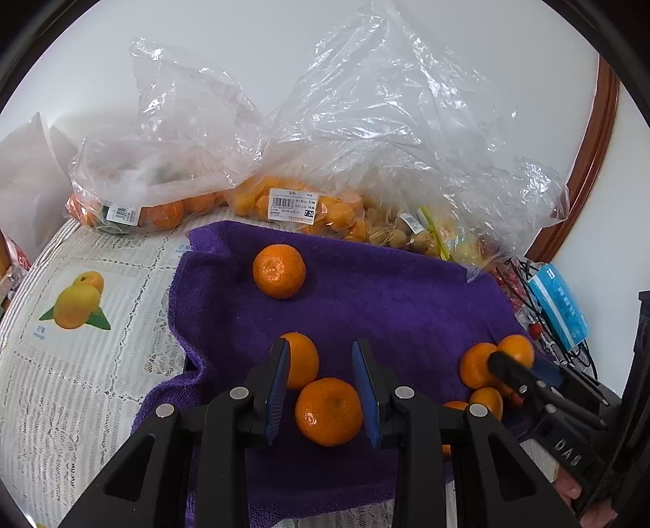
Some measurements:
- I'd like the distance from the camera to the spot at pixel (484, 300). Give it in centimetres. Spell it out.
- twenty-seven centimetres
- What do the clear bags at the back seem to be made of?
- Thin transparent plastic
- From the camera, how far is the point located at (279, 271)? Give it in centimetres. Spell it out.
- nineteen centimetres
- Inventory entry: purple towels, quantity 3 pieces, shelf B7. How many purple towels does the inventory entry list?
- The entry lists 3 pieces.
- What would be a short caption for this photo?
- Robot gripper over oranges on a towel
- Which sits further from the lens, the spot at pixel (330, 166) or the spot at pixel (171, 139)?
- the spot at pixel (330, 166)
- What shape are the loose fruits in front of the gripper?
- They are round, like slightly uneven balls.
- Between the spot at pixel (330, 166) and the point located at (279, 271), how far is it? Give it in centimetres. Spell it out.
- thirteen centimetres
